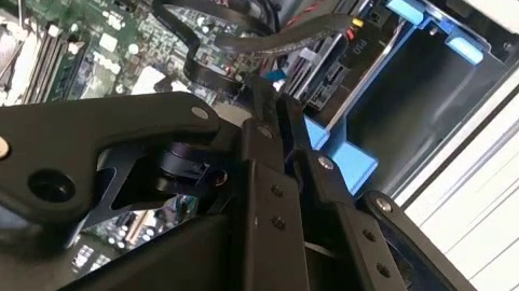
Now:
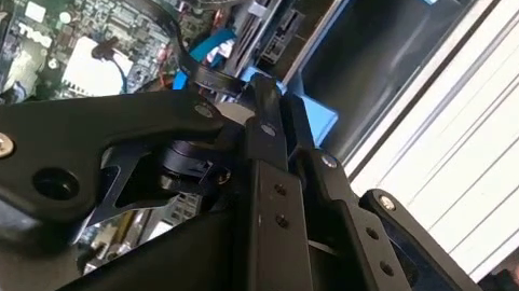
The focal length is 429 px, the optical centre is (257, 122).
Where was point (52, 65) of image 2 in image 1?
[119, 90]
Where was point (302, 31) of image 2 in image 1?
[347, 83]
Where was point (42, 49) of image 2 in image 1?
[111, 75]
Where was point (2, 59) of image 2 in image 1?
[76, 83]
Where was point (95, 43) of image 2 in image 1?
[158, 72]
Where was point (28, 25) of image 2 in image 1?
[101, 53]
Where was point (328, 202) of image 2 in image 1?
on the gripper
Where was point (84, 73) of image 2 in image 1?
hidden
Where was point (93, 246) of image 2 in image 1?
hidden
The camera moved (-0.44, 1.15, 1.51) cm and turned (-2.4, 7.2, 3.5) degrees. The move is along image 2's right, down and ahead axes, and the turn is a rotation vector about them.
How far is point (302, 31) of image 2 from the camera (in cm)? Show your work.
Match in image 1: (347, 83)
Lens distortion: small
Without the rotation = (347, 83) rotated by (2.4, -7.2, -3.5) degrees = (289, 62)
Parallax in y = 62 − 31 = 31 px
Pixels from centre = 62 − 122 = -60 px
Depth = (focal length × move down − pixels from centre × move ahead) ÷ parallax = (429 × 1.15 − (-60) × 1.51) ÷ 31 = (493.35 − (-90.6)) ÷ 31 = 583.95 ÷ 31 = 18.8 cm
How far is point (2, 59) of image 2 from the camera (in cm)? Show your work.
Match in image 1: (76, 83)
Lens distortion: small
Without the rotation = (76, 83) rotated by (2.4, -7.2, -3.5) degrees = (5, 75)
Parallax in y = 75 − 59 = 16 px
Pixels from centre = 75 − 122 = -47 px
Depth = (focal length × move down − pixels from centre × move ahead) ÷ parallax = (429 × 1.15 − (-47) × 1.51) ÷ 16 = (493.35 − (-70.97)) ÷ 16 = 564.32 ÷ 16 = 35.3 cm
